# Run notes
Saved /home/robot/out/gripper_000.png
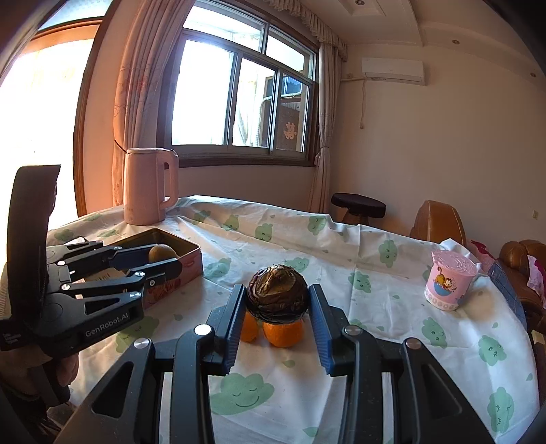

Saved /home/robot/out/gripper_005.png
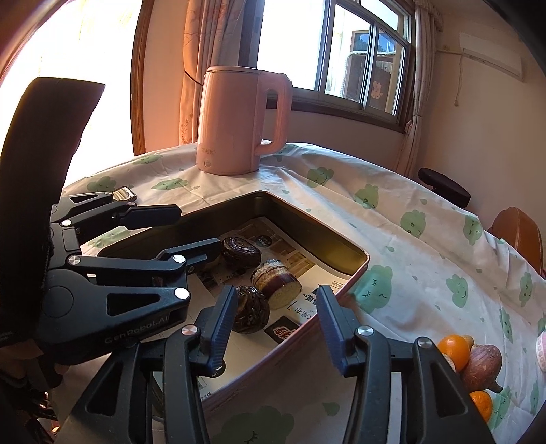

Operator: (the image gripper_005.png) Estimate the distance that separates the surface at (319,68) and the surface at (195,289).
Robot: Around 1.534 meters.
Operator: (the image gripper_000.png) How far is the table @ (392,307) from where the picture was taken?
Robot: Around 0.287 meters.
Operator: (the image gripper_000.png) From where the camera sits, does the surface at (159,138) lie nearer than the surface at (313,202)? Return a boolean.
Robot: True
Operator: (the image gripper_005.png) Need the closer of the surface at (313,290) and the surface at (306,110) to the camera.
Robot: The surface at (313,290).
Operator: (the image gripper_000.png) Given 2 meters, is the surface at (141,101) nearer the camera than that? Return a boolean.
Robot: True
